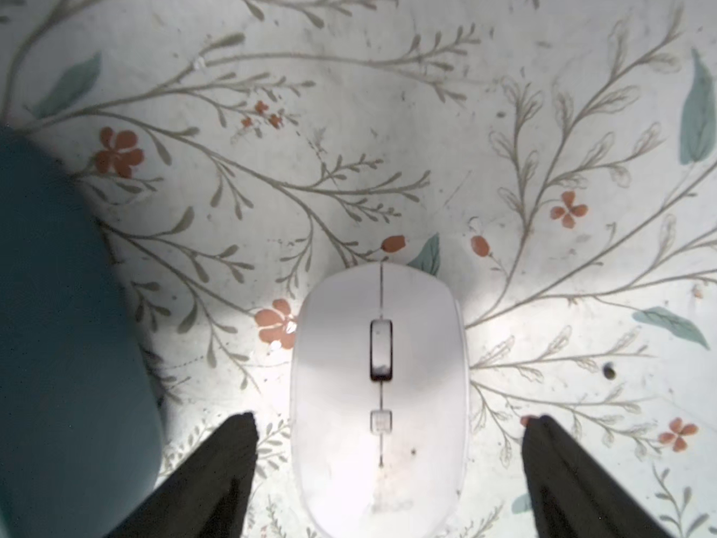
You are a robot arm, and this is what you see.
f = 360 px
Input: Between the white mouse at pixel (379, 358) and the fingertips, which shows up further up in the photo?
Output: In the photo, the white mouse at pixel (379, 358) appears further up.
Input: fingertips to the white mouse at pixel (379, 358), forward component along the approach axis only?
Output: About 2.1 cm along the axis.
